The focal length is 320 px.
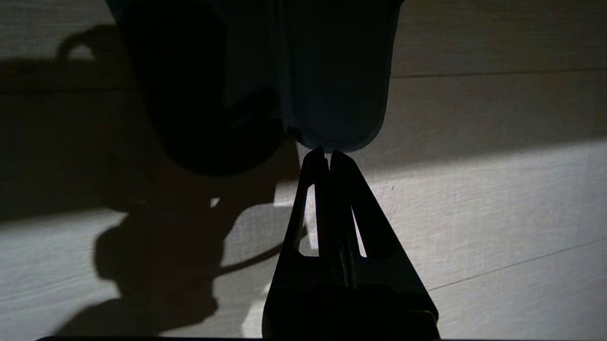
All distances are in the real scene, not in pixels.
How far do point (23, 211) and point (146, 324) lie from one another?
0.10 m

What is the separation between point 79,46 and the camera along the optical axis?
171mm

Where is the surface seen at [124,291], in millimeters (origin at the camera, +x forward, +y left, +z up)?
(202, 116, -78)

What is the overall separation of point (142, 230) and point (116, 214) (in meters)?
0.02

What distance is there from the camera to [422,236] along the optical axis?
11.25 inches

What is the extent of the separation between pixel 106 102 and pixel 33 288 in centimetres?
11.8

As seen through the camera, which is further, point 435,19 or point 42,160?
point 435,19

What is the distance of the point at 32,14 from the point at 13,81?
3.6 cm

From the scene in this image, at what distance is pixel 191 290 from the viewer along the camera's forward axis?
0.22 metres

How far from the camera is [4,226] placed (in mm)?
174

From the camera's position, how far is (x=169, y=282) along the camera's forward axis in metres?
0.21

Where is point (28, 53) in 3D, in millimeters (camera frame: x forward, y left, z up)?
(164, 144, 61)

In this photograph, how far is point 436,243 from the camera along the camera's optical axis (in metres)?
0.29

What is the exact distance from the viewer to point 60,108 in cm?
17.3

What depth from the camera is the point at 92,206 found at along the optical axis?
0.19 metres

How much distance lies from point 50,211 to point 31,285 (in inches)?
1.81

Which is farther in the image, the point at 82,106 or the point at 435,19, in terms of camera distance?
the point at 435,19

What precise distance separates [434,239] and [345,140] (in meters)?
0.14

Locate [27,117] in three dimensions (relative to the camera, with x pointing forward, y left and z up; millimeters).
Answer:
(169, 149, 29)

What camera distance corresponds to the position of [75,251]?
18.8cm
